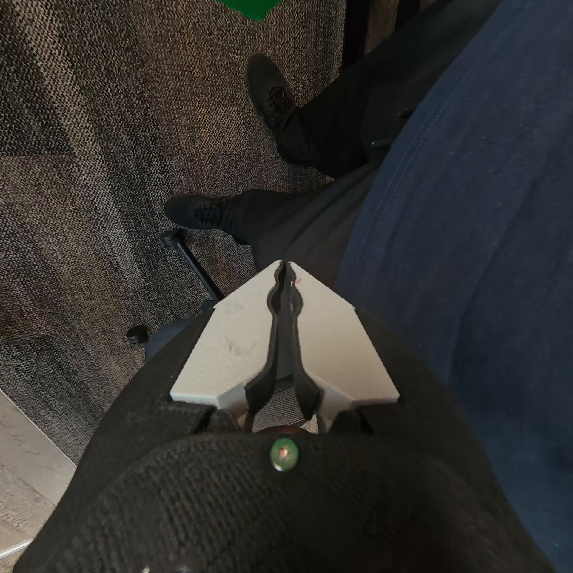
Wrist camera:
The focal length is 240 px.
| measured depth of the spot at (386, 85) | 28 cm |
| the spot at (23, 141) distance to camera | 56 cm |
| 3D distance between the spot at (386, 85) and the spot at (169, 394) | 37 cm |
| camera range to the spot at (372, 89) | 31 cm |
| the spot at (169, 394) camera depth | 6 cm |
